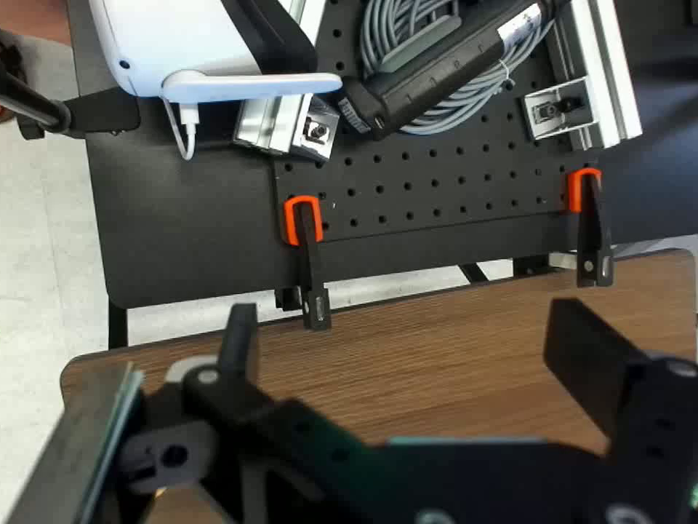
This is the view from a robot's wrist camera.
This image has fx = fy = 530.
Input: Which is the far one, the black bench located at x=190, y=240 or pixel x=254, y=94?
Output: black bench located at x=190, y=240
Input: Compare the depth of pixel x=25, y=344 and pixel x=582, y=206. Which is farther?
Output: pixel x=25, y=344
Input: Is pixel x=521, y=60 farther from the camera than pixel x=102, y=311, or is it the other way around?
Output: pixel x=102, y=311
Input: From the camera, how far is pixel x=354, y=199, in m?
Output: 0.457
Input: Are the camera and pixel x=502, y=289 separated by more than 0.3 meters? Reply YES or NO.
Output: YES
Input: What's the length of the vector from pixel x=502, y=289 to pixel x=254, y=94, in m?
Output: 0.331
